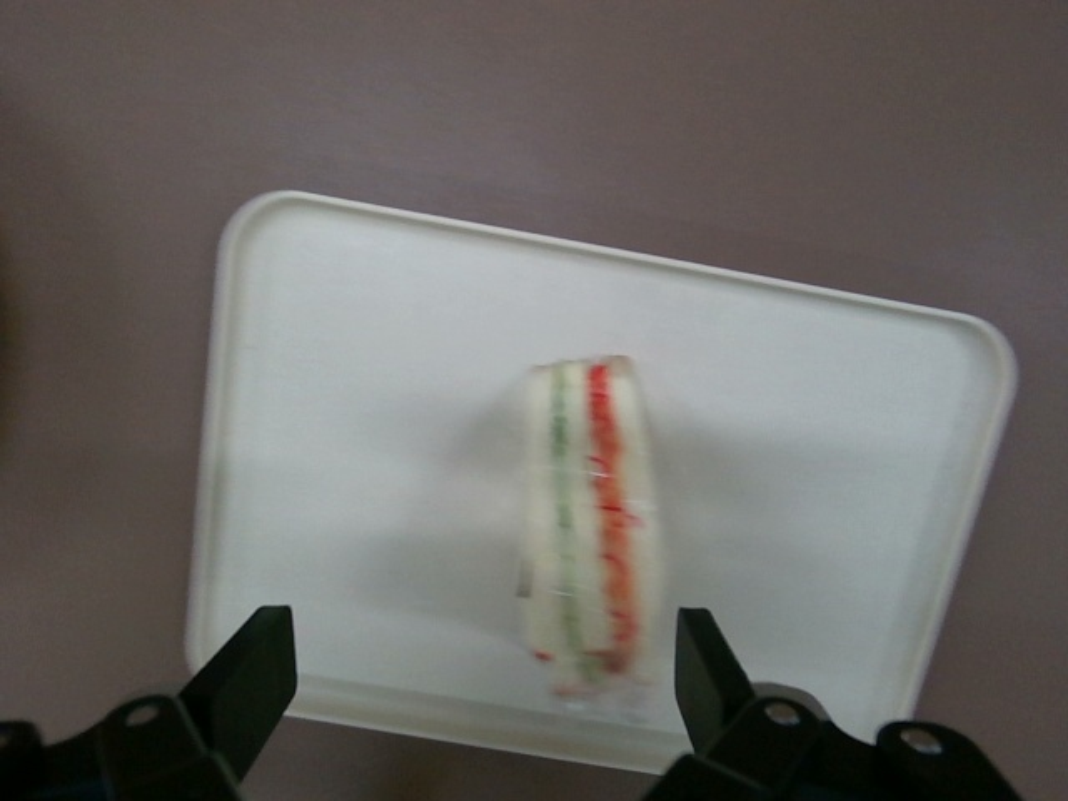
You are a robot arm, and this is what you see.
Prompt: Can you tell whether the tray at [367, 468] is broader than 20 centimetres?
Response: yes

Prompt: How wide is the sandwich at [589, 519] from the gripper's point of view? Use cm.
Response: ~5.7 centimetres

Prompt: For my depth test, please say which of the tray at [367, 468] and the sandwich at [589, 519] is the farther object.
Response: the tray

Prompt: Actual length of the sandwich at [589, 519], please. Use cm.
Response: ~14.9 centimetres

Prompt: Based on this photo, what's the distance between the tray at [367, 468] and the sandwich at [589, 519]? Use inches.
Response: ~4.9 inches

